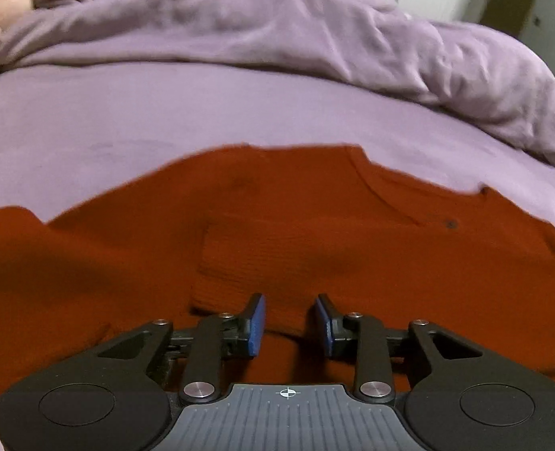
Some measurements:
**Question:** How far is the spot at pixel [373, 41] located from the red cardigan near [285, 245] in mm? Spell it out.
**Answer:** four hundred forty-nine millimetres

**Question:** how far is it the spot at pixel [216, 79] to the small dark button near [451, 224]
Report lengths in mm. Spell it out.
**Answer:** three hundred forty-three millimetres

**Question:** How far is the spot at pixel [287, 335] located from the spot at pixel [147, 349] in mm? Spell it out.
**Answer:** ninety-three millimetres

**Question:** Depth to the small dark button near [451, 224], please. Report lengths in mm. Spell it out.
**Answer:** two hundred forty-four millimetres

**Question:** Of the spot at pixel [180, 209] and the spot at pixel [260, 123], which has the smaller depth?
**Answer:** the spot at pixel [180, 209]

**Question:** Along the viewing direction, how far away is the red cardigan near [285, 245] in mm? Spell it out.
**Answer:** one hundred eighty-eight millimetres

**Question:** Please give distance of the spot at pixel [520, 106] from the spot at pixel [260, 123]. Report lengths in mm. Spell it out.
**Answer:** five hundred fifty-eight millimetres

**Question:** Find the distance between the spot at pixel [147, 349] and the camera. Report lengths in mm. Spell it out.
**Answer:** seventy-four millimetres

